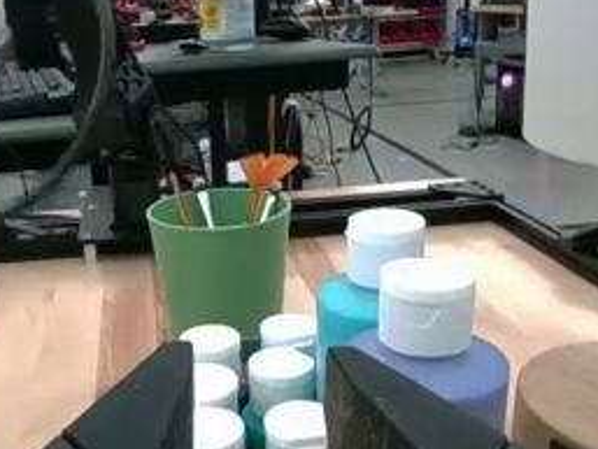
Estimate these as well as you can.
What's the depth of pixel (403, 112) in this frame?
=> 524.4 cm
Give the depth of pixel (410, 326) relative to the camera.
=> 22.4 cm
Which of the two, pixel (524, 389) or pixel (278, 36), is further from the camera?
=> pixel (278, 36)
